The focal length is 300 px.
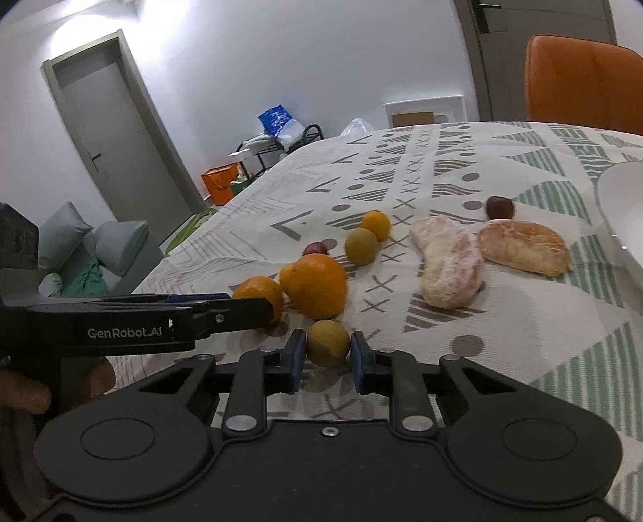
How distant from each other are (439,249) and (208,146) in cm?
266.1

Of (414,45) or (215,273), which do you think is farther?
(414,45)

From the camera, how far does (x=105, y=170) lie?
1.841 metres

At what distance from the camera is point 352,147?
45.9 centimetres

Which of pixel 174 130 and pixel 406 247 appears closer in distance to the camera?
pixel 406 247

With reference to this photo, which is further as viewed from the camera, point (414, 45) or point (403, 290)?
point (414, 45)

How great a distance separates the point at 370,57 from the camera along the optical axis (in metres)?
1.384

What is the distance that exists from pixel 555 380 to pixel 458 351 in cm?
5.9

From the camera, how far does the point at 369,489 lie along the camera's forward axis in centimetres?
3.9

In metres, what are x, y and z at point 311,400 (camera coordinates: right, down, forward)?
(-0.011, 0.075, 0.154)

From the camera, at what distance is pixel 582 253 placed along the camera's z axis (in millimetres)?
157

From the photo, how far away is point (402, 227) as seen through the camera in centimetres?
25.1

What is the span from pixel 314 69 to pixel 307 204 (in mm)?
1677

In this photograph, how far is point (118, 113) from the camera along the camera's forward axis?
1.843 m

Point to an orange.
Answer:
(261, 292)

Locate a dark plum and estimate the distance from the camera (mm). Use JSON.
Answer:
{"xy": [499, 207], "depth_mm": 206}

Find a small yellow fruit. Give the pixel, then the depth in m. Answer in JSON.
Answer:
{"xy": [328, 341], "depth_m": 0.129}

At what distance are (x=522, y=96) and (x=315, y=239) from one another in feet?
5.177

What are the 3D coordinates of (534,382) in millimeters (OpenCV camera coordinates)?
(102, 59, 117)

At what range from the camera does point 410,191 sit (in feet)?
0.928
